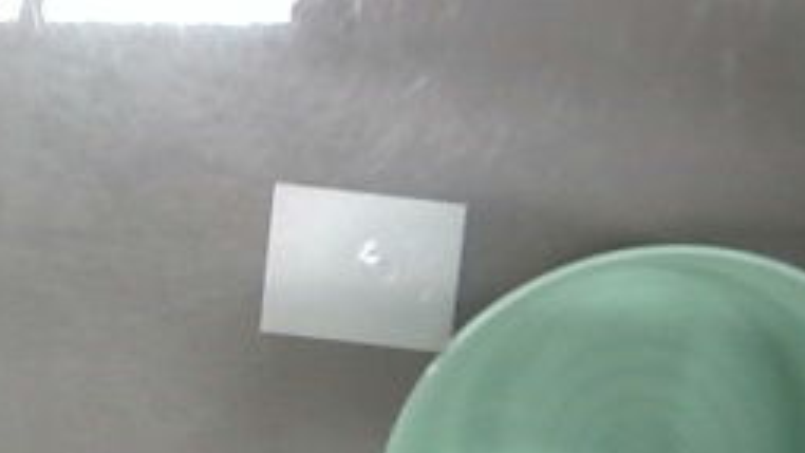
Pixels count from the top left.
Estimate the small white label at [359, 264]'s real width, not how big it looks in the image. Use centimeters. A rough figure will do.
4 cm
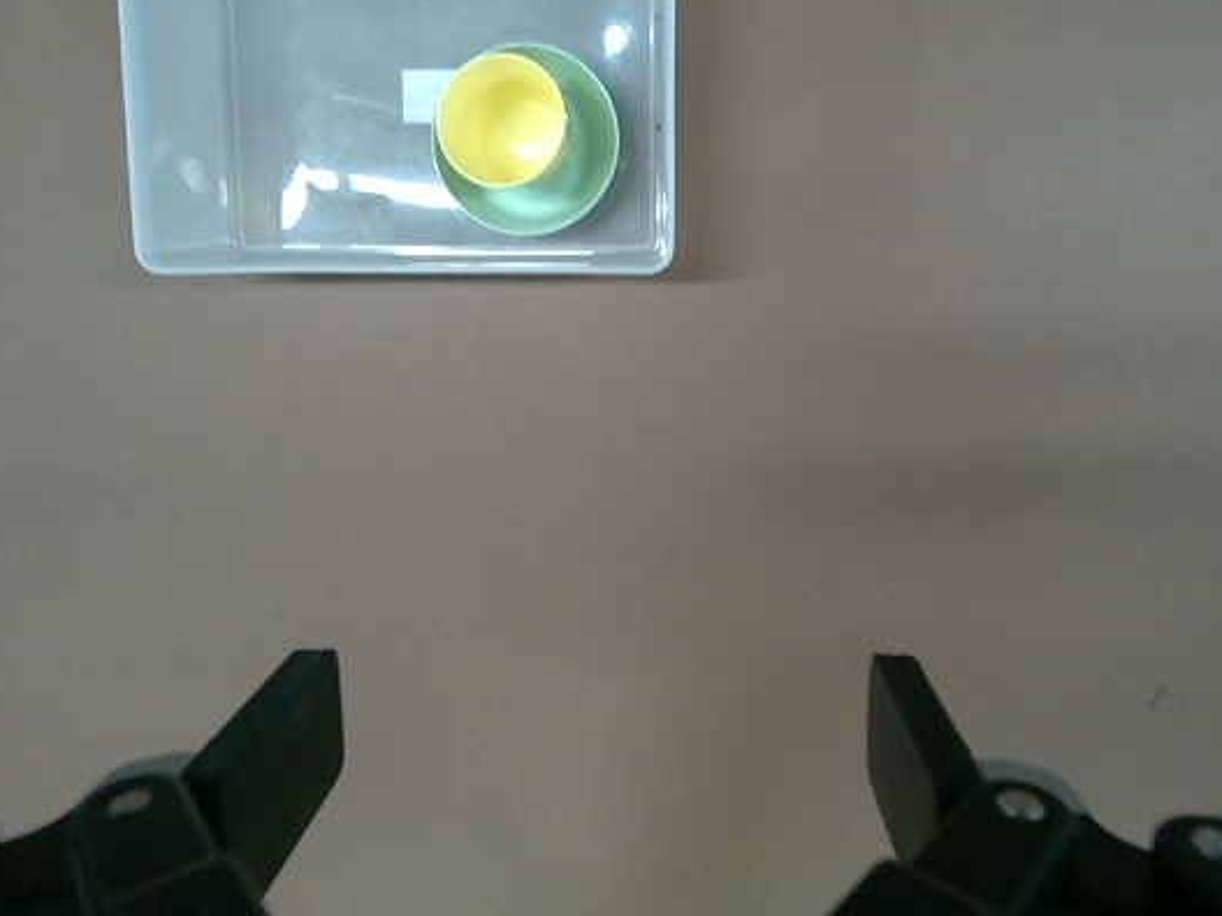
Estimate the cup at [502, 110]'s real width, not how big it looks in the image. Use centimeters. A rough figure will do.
8 cm
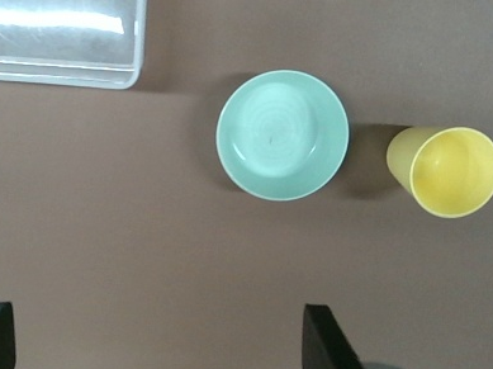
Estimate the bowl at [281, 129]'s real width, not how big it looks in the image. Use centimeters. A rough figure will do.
12 cm
